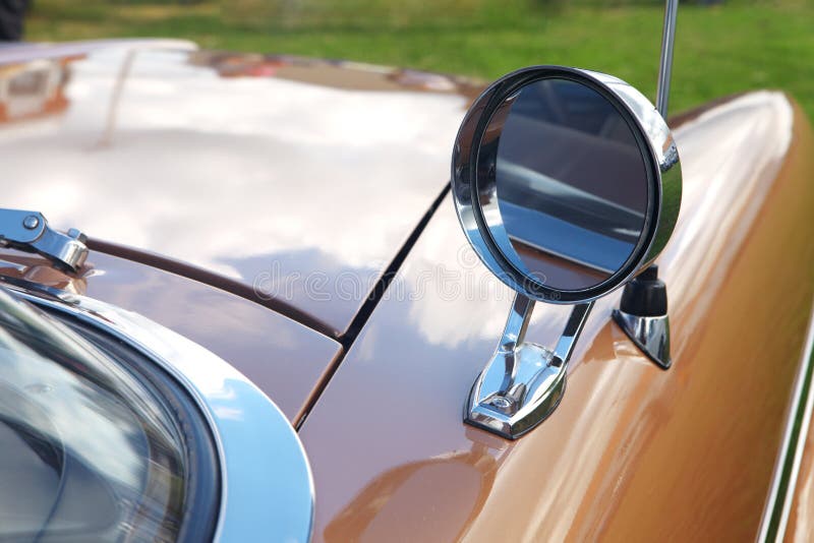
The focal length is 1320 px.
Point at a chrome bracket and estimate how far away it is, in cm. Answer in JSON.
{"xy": [523, 375], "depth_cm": 64.1}
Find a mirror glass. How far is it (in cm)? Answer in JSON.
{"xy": [565, 184], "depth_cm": 74.0}
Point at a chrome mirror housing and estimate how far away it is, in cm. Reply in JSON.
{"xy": [559, 216], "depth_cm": 69.8}
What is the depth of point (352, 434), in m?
0.617
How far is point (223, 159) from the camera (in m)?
0.844
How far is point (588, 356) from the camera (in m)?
0.689
